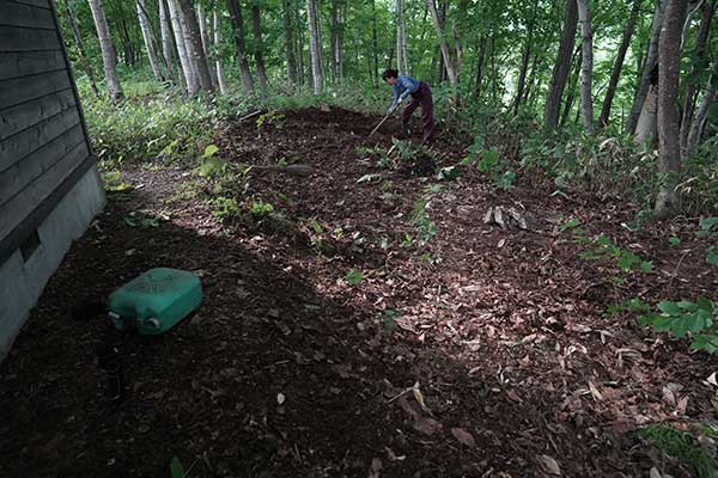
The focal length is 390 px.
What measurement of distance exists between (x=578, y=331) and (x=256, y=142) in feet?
18.0

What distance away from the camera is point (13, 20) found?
301 centimetres

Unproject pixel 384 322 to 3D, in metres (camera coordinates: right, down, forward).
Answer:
(0.20, 0.66, 3.12)

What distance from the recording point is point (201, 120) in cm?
745

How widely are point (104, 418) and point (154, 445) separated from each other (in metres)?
0.33

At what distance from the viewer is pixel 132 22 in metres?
22.5

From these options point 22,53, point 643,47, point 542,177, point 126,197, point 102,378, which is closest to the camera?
point 102,378

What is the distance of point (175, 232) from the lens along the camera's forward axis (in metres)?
3.70

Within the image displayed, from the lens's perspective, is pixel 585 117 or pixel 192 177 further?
pixel 585 117

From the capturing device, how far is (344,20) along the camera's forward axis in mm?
18594

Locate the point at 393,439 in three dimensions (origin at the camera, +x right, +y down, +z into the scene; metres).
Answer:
(0.18, 1.07, 2.12)

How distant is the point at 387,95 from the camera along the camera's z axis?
10.9m

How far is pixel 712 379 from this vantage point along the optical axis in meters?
2.64

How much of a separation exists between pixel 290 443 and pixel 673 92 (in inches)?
211

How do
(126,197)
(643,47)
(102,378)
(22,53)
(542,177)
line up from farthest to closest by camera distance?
(643,47) > (542,177) > (126,197) > (22,53) > (102,378)

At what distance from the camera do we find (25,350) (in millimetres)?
2355

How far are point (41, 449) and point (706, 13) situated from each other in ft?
30.1

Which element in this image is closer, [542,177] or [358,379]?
[358,379]

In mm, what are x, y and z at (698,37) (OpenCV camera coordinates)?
(5295, -3147, 6160)

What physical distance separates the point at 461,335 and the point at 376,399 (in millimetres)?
1035

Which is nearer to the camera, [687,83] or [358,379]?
[358,379]

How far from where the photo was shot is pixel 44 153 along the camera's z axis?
10.8ft

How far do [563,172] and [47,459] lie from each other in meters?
6.45
